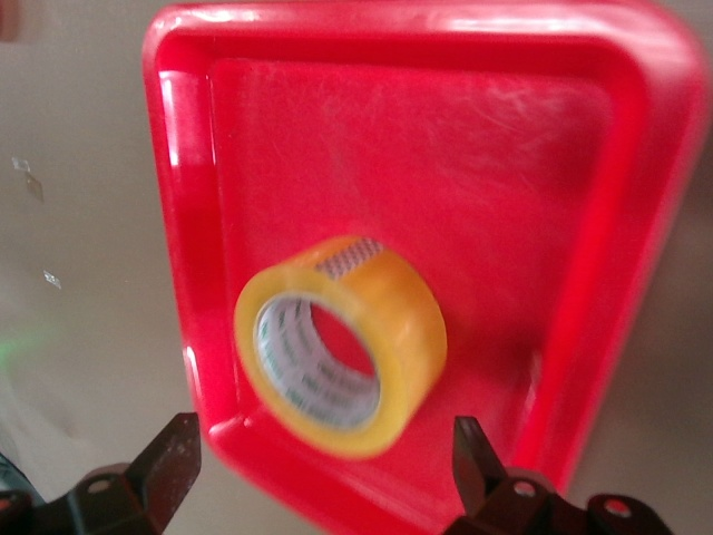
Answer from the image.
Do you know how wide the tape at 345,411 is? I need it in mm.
102 millimeters.
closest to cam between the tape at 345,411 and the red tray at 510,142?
The red tray.
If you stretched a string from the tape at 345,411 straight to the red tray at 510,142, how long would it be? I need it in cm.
16.8 centimeters.
